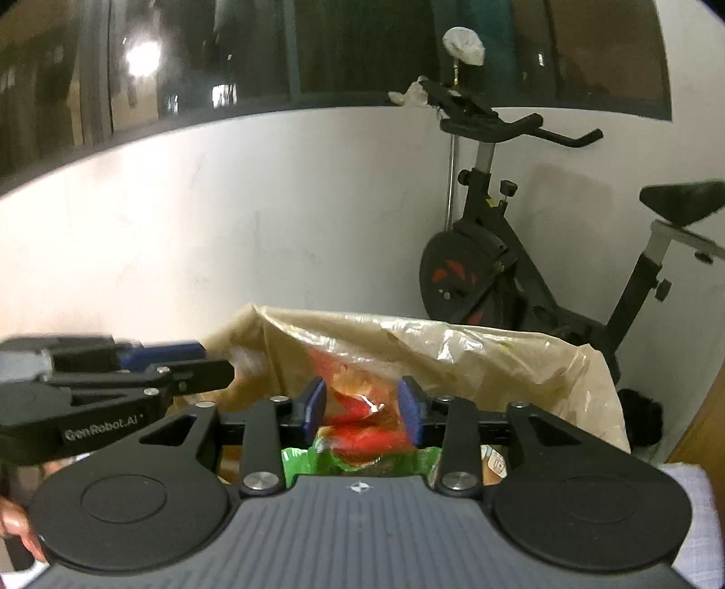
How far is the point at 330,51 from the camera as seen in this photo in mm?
1083

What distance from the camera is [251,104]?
1.029 m

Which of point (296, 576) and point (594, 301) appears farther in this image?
point (594, 301)

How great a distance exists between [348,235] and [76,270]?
38.29 inches

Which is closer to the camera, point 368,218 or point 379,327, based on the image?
point 379,327

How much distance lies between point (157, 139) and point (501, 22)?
4.762 ft

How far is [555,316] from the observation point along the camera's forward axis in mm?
847

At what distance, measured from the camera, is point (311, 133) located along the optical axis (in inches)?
41.76

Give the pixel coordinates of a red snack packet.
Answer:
(363, 419)

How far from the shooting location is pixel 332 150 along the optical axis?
1.115m

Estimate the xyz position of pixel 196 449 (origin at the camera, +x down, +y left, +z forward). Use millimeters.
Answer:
(33, 37, 64)

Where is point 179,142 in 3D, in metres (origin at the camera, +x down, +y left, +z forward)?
(-0.485, 0.559, 0.858)

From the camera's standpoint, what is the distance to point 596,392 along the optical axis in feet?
0.534

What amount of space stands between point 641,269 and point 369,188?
954 mm

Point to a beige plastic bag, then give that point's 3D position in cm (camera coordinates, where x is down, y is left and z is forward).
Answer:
[476, 335], at (2.5, -8.1, 23.1)

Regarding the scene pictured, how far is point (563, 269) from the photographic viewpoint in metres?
1.073

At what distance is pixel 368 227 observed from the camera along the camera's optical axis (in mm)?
1280

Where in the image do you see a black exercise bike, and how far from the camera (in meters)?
[490,272], 1.010 meters

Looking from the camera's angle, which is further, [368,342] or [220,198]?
[220,198]

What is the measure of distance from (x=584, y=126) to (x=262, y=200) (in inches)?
42.86
